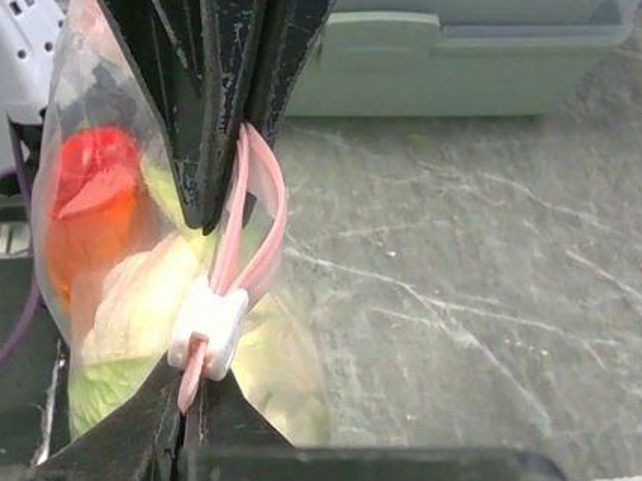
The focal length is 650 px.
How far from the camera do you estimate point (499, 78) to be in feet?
1.999

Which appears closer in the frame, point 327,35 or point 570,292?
point 327,35

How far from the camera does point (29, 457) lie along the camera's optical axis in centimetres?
43.5

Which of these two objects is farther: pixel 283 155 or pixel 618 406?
pixel 283 155

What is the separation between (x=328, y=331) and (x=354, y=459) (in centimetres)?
49.8

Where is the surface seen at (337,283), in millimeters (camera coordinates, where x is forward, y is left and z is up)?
(554, -12, -36)

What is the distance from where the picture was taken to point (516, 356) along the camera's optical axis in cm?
54.1

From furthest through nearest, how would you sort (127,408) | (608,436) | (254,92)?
(608,436)
(254,92)
(127,408)

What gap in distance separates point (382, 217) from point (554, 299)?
0.515ft

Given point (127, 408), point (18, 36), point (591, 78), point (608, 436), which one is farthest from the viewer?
point (591, 78)

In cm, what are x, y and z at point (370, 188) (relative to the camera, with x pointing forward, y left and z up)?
(60.9, -4.2, 4.6)

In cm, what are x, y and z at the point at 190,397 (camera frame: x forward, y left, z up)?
(10.5, 2.2, -2.6)

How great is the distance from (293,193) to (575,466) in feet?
1.022

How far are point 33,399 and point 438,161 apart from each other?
1.358 ft

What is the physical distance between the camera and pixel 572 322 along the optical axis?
0.566 m

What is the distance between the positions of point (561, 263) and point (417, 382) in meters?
0.175

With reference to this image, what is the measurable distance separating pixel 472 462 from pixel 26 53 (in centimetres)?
42.4

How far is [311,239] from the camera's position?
0.573 m

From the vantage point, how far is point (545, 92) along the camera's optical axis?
2.092ft

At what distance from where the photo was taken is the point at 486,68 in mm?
595

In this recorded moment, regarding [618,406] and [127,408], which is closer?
[127,408]

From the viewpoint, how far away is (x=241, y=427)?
0.091m

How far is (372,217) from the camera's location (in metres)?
0.593
